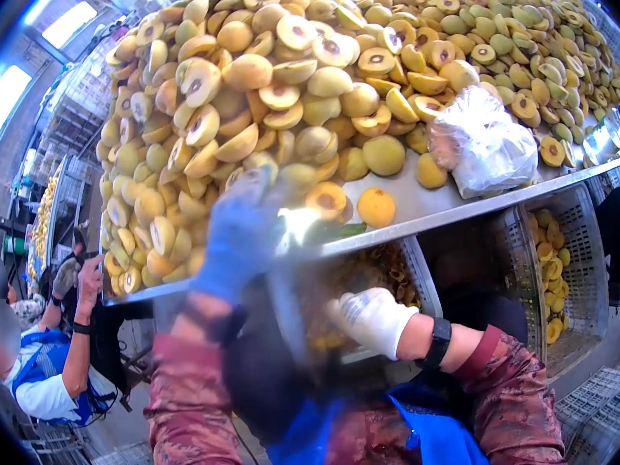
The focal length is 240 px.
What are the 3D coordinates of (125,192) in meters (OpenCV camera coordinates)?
(-0.386, -0.085, 0.382)

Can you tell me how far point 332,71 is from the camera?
0.302 metres

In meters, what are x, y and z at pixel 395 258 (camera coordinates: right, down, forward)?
(0.230, 0.069, 0.615)

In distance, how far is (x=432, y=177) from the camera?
355mm

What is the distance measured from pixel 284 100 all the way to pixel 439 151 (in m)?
0.251

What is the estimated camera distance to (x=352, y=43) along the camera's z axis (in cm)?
30.9

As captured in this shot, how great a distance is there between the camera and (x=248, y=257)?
256 millimetres

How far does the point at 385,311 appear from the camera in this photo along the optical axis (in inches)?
10.69

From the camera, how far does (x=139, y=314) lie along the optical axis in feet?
2.248

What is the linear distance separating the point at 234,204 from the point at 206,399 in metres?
0.229

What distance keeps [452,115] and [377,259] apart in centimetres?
43.6

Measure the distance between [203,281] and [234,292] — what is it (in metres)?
0.040

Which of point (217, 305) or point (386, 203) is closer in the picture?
point (217, 305)

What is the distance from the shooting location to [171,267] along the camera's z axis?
41.7 cm

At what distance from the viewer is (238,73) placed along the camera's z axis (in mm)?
273

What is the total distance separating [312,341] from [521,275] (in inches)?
24.10

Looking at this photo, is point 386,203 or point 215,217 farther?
point 386,203

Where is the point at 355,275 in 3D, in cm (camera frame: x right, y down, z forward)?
(12.5, 11.9, 64.8)

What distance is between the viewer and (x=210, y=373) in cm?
21.9

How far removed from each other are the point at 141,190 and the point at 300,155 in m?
0.344
